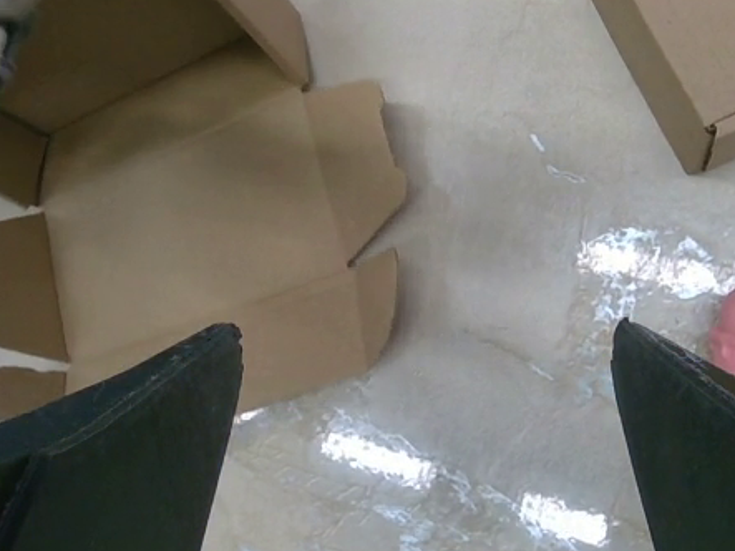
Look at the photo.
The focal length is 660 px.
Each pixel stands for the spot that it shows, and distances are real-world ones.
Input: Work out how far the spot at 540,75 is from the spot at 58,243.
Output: It comes to 283 mm.
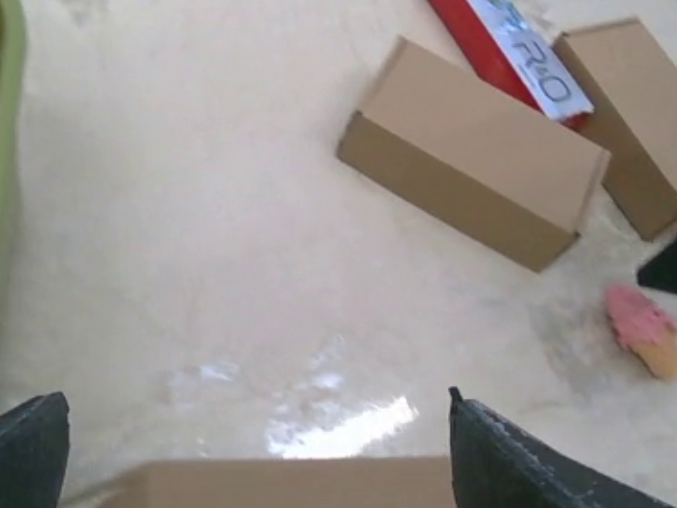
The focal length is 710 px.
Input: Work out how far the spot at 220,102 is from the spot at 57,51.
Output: It comes to 127 mm.
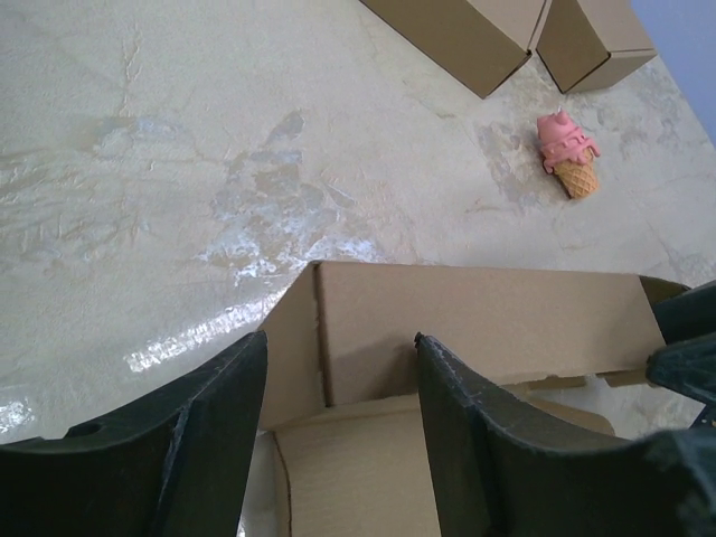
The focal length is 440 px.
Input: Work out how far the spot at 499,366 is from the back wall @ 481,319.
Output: It comes to 19 mm.
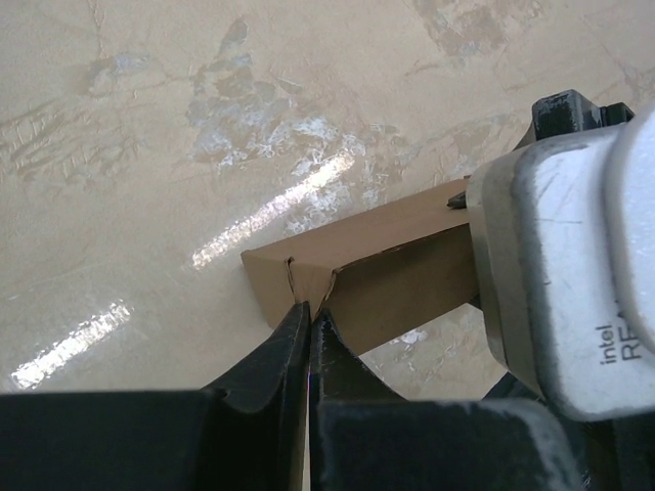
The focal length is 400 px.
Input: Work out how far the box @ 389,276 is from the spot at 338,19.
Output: It comes to 242 mm.
